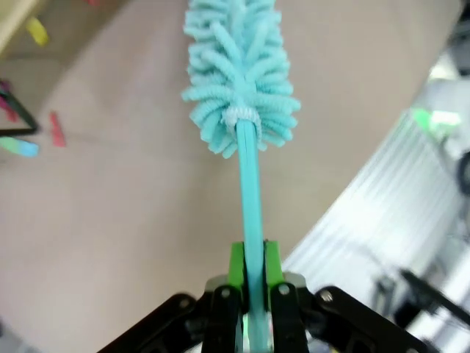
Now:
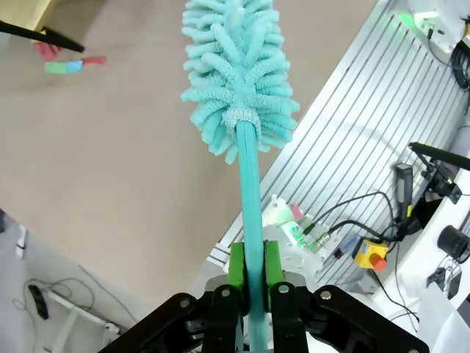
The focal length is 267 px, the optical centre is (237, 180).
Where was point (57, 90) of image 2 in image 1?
[9, 171]
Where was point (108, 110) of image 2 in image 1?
[62, 213]
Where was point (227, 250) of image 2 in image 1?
hidden
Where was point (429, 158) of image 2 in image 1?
[415, 274]
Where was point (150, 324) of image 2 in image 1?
on the gripper
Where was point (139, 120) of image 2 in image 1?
[97, 234]
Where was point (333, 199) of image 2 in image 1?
hidden
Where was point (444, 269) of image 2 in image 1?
out of view
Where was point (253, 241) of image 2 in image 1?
moved
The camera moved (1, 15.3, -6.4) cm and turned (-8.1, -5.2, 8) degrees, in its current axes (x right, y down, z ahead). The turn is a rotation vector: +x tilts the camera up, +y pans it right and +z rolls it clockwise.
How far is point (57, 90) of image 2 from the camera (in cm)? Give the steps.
Same point in image 1: (9, 171)
Lens distortion: too large to triangulate
Estimated depth ≈ 39.0 cm
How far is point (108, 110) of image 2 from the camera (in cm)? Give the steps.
Same point in image 1: (62, 213)
Lens distortion: too large to triangulate
Estimated depth ≈ 41.5 cm
